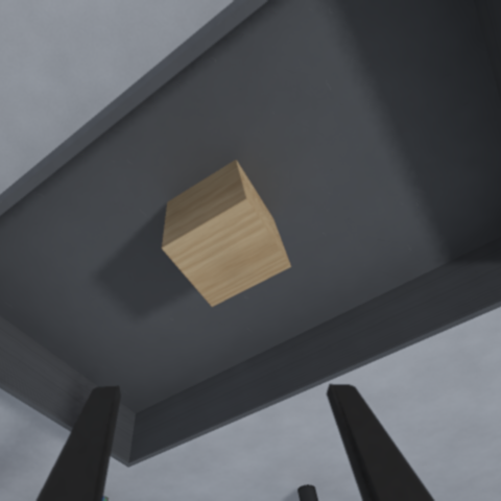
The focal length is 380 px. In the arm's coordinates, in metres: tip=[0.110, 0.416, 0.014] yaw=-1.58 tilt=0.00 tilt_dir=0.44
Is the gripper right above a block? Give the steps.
Block: at (222, 235)
Where the gripper would land: (213, 251)
Gap right in the picture ≈ 0.005 m
Gap up in the picture ≈ 0.009 m
Picture right, in the arm's axes = (cos(yaw), sin(yaw)) = (cos(-1.58), sin(-1.58)) = (-0.009, -1.000)
Picture up, in the arm's axes = (-sin(yaw), cos(yaw)) = (1.000, -0.009)
Move = gap right × picture right + gap up × picture up = 0.005 × (-0.009, -1.000) + 0.009 × (1.000, -0.009) = (0.009, -0.005) m
Goal = tip + move = (0.110, 0.416) + (0.009, -0.005) = (0.119, 0.411) m
Length of the move = √(0.009² + (-0.005)²) = 0.010 m
Lined up (within 0.02 m)? 0.010 < 0.02, so yes
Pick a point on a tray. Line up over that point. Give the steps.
Tray: at (346, 181)
Where the gripper would land: (213, 251)
Gap right in the picture ≈ 0.075 m
Gap up in the picture ≈ 0.016 m
Picture right, in the arm's axes = (cos(yaw), sin(yaw)) = (cos(-1.58), sin(-1.58)) = (-0.009, -1.000)
Picture up, in the arm's axes = (-sin(yaw), cos(yaw)) = (1.000, -0.009)
Move = gap right × picture right + gap up × picture up = 0.075 × (-0.009, -1.000) + 0.016 × (1.000, -0.009) = (0.015, -0.075) m
Goal = tip + move = (0.110, 0.416) + (0.015, -0.075) = (0.125, 0.341) m
Length of the move = √(0.015² + (-0.075)²) = 0.076 m
Lined up before moving (within 0.02 m)? 0.076 ≥ 0.02, so no
